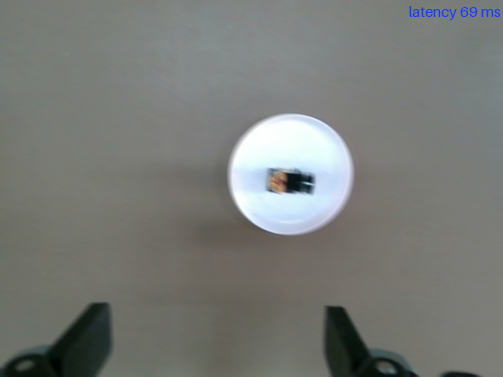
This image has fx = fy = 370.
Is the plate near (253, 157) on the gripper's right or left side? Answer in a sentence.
With respect to the fingers, the plate near (253, 157) is located on the right.
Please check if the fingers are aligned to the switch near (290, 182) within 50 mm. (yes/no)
No.
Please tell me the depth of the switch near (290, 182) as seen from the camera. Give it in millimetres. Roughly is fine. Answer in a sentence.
In camera coordinates, the switch near (290, 182) has a depth of 541 mm.
